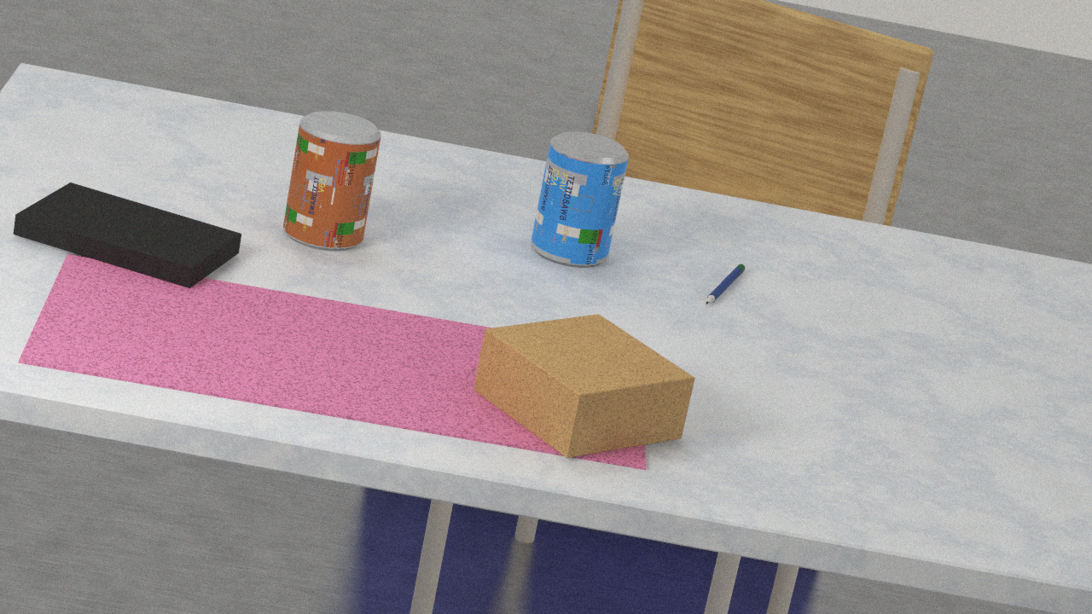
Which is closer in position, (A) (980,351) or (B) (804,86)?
(A) (980,351)

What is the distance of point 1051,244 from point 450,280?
3.276 metres

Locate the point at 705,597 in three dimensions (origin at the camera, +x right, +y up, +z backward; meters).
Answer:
(0.224, -0.407, -3.924)

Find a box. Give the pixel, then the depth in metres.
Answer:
[128,234], 2.419 metres

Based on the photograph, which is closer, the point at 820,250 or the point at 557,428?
the point at 557,428

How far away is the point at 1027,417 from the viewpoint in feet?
8.114

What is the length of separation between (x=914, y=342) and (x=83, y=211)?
0.767 metres

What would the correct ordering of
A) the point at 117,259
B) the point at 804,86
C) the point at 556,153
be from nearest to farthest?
the point at 117,259, the point at 556,153, the point at 804,86

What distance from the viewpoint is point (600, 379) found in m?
2.228

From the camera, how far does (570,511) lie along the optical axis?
2168 mm

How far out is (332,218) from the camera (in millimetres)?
2514

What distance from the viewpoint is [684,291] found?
260.2 centimetres

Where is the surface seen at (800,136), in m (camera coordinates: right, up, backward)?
(0.332, 0.222, -3.656)

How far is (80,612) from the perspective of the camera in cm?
356.8

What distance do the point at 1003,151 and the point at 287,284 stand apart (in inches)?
153.14

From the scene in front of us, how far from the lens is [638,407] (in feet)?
7.350

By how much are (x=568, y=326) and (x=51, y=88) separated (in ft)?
2.420

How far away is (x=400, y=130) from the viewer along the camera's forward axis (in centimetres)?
551.3
